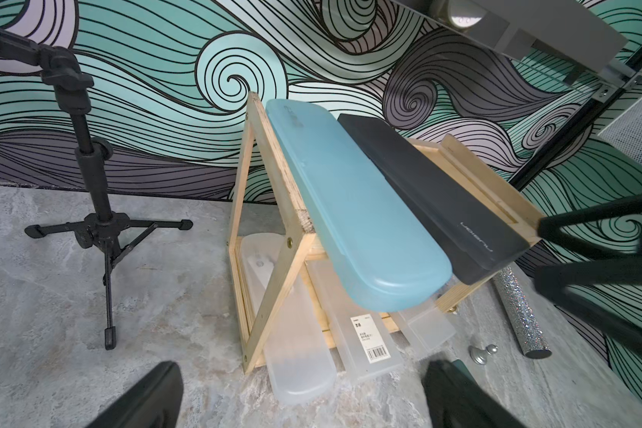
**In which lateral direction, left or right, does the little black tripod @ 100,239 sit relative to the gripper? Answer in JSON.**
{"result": "left"}

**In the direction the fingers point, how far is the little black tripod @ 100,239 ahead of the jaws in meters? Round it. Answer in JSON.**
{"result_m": 0.19}

